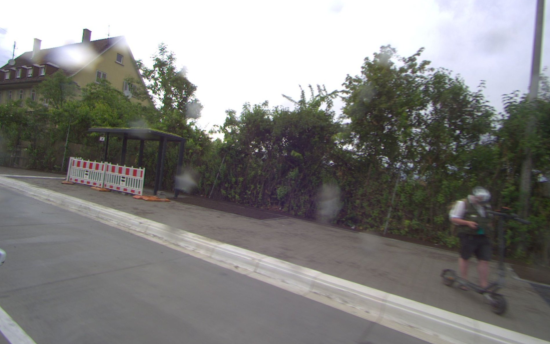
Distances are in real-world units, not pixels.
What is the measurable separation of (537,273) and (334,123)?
824 centimetres

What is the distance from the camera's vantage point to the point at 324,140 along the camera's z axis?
1126 centimetres

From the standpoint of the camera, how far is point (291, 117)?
11.6 meters

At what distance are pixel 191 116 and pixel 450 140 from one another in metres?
13.8

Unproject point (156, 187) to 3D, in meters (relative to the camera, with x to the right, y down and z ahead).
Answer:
(-5.30, 0.66, 12.79)

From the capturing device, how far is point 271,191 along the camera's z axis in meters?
11.6

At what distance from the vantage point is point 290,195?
11.3 meters

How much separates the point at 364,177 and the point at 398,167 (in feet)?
3.82

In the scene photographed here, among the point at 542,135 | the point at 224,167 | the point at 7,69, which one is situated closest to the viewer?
the point at 542,135

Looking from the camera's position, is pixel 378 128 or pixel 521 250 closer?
pixel 521 250

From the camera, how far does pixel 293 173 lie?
1150 cm

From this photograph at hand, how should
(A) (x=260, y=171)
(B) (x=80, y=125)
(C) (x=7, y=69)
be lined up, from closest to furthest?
(A) (x=260, y=171), (B) (x=80, y=125), (C) (x=7, y=69)

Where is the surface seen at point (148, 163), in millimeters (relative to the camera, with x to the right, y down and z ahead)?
(-6620, -445, 15068)

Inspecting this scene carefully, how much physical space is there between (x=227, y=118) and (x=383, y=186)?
8.85m

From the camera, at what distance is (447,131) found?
322 inches

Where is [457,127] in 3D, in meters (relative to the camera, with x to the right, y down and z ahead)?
(5.57, -1.30, 8.80)

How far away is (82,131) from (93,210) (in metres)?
11.5

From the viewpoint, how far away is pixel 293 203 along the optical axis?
11.0 meters

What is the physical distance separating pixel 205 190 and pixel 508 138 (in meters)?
11.4

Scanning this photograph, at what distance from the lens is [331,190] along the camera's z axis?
11074 millimetres

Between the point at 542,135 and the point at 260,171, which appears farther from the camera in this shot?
the point at 260,171

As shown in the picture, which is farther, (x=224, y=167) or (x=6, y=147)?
(x=6, y=147)

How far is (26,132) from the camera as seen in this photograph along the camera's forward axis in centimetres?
1976
